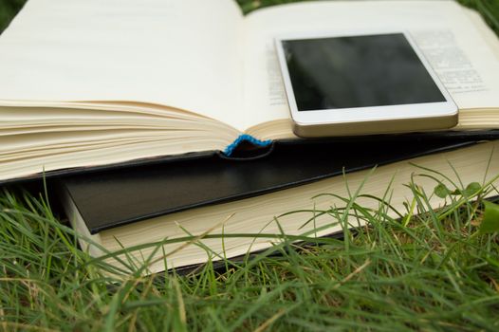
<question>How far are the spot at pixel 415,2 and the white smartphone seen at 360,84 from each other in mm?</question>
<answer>123 millimetres</answer>
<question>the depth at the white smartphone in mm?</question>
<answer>365 millimetres</answer>
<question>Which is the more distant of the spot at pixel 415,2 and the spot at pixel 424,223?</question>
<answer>the spot at pixel 415,2</answer>
